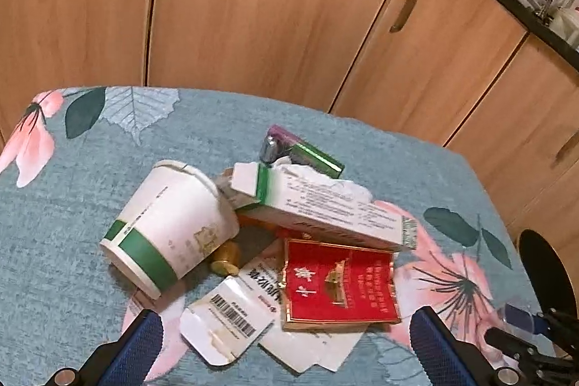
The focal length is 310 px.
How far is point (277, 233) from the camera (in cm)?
24.3
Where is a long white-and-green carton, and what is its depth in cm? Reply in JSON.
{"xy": [322, 207], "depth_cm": 19.6}
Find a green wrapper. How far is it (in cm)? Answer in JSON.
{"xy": [302, 152], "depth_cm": 28.1}
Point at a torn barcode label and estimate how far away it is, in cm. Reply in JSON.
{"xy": [231, 319], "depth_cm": 20.1}
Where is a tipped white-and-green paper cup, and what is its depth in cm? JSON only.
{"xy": [168, 228], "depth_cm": 16.8}
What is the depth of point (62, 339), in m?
0.15
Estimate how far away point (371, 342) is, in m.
0.23
